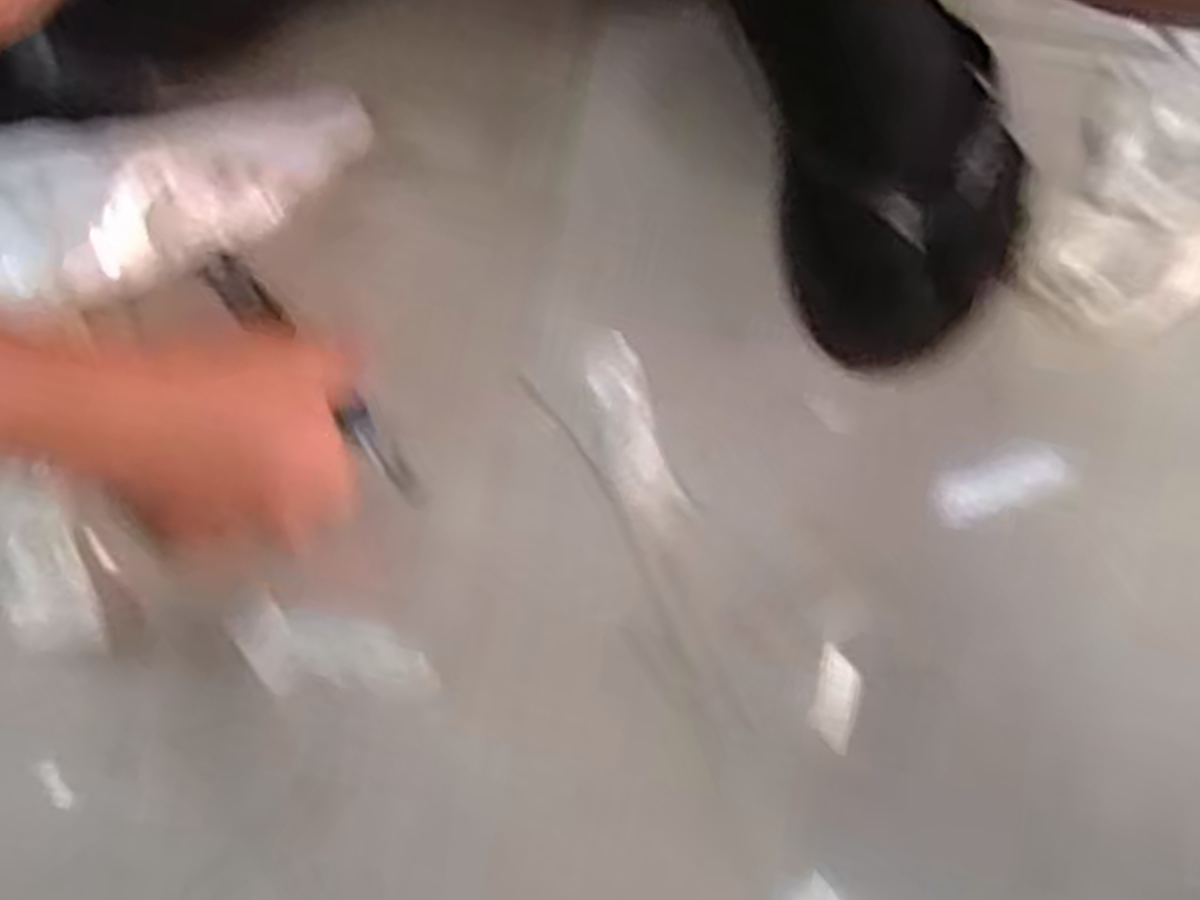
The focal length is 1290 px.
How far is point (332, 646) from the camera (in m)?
0.57
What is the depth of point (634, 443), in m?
0.60
